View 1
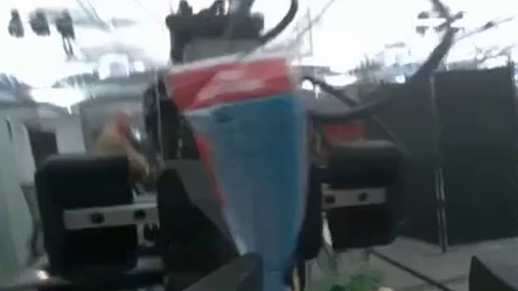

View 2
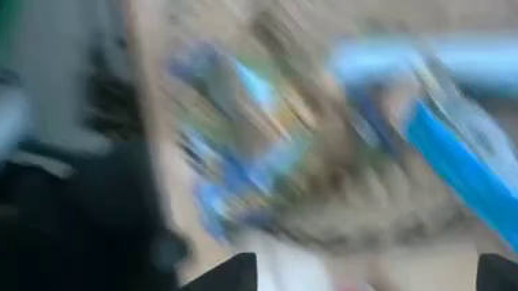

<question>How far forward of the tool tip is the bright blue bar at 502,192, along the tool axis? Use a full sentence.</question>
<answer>Depth-wise, along the approach, the bright blue bar at 502,192 lies in front of the fingers by 8.3cm.</answer>
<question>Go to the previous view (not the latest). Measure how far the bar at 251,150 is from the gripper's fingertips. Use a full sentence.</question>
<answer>The bar at 251,150 is located 5.2cm from the end effector's fingertips.</answer>
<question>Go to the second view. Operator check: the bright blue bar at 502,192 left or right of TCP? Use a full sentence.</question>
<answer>To center on the bright blue bar at 502,192, the arm must translate right.</answer>
